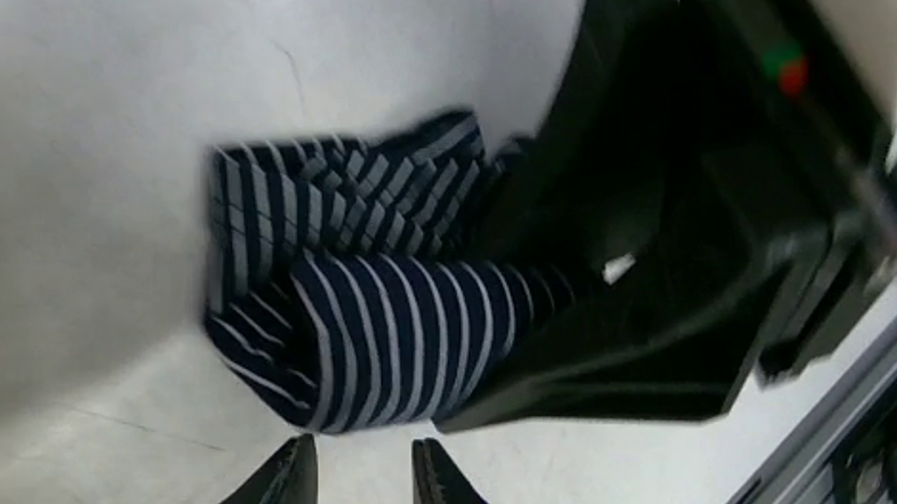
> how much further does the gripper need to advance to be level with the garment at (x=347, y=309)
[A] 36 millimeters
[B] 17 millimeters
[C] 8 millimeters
[A] 36 millimeters
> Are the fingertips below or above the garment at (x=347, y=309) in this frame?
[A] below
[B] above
[A] below
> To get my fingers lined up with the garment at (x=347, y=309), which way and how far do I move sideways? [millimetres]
Left 6 millimeters.
